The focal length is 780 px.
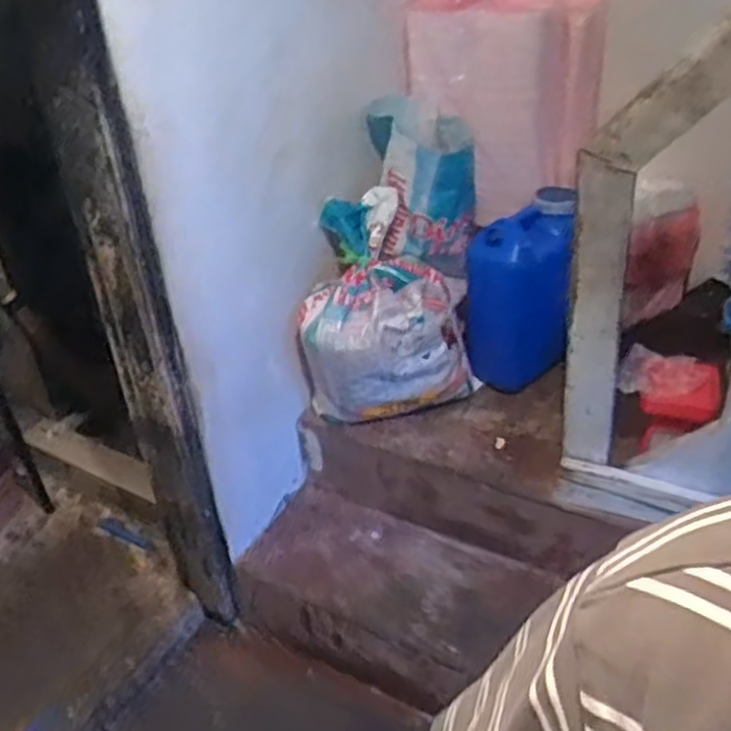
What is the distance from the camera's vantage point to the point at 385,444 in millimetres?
1780

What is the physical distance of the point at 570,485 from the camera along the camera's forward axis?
1547mm

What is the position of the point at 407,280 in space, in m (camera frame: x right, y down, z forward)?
(0.093, -0.188, 1.713)

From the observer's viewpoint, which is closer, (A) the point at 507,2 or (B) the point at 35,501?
(A) the point at 507,2

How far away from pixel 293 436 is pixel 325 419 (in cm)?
10.4

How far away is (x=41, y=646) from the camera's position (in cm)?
206.6

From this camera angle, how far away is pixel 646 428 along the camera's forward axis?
1.66 m

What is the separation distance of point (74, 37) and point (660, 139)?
2.981ft

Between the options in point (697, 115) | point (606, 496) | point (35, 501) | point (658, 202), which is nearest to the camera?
point (697, 115)

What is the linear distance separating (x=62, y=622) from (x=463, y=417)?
119.9 cm

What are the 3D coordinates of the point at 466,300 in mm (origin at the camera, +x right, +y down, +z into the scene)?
(244, -158, 1874)

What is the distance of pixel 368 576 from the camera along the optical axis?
68.14 inches

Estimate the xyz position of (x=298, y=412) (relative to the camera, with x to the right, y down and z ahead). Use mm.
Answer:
(-166, 115, 1937)

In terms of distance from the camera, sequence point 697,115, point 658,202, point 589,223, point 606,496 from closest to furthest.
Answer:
point 697,115 < point 589,223 < point 606,496 < point 658,202

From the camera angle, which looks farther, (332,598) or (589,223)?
(332,598)

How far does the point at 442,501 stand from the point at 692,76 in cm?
101.4

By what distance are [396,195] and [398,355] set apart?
361mm

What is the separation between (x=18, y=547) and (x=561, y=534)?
4.759ft

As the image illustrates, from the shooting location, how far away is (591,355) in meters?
1.45

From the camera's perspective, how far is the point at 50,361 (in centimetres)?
229.9

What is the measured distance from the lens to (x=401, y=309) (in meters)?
1.68

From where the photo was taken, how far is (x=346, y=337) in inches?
65.32

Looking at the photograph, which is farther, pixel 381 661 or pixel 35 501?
pixel 35 501
